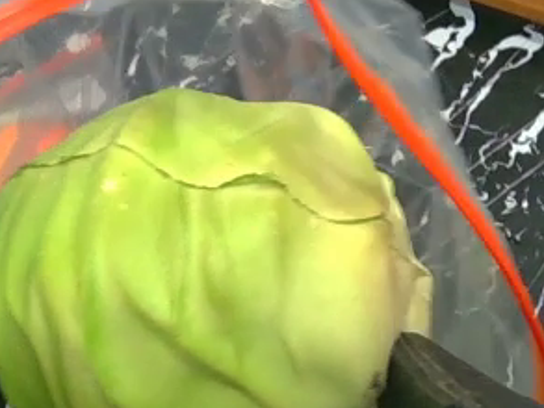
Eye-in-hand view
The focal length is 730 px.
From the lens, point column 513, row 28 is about 441 millimetres away.
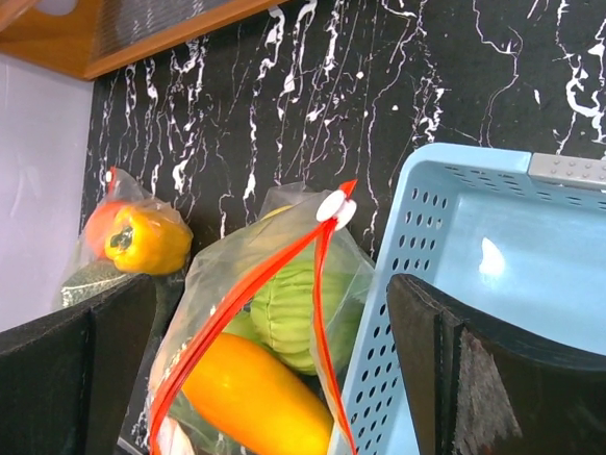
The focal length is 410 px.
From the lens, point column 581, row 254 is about 252 millimetres away.
